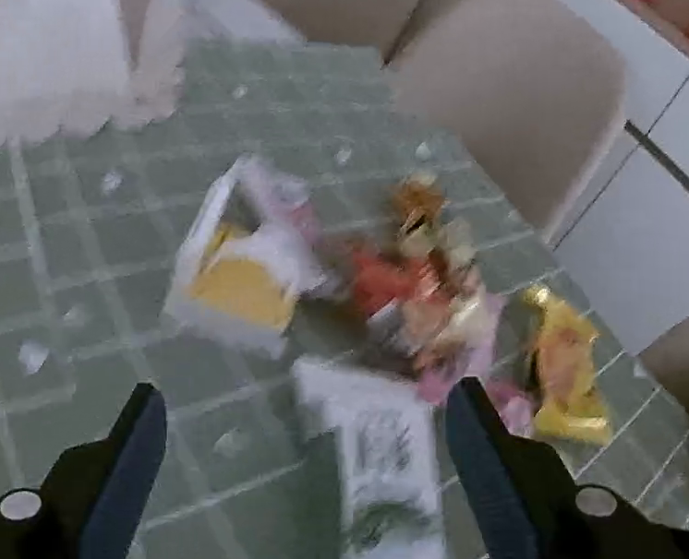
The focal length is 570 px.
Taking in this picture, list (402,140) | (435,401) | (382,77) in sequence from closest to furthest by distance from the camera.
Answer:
(435,401) → (402,140) → (382,77)

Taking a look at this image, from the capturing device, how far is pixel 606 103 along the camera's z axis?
0.840 m

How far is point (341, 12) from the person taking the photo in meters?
1.174

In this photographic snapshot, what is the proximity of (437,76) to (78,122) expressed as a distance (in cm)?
76.2

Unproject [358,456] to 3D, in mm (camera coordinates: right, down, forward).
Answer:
(8, 84, 261)

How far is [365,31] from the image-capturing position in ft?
3.784

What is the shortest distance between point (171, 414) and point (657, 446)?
36.8cm

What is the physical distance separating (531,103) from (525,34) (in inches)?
4.98

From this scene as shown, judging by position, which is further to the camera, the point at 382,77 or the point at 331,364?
the point at 382,77

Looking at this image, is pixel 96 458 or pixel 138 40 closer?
pixel 96 458

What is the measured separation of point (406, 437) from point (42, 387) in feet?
0.594

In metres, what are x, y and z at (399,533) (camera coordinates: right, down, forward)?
(0.026, 0.116, 0.239)

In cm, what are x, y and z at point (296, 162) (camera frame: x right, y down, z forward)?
(-3.8, -9.2, 43.9)

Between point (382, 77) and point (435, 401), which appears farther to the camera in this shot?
point (382, 77)

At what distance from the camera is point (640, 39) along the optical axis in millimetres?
891

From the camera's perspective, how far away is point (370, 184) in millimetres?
460

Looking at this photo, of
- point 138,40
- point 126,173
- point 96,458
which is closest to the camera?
point 96,458

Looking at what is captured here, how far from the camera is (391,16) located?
3.653 feet

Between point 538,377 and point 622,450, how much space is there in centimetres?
9.5

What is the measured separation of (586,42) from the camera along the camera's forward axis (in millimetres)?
851

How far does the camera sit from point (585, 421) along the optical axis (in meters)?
0.358

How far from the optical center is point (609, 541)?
0.068 metres

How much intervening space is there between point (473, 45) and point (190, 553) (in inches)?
37.13
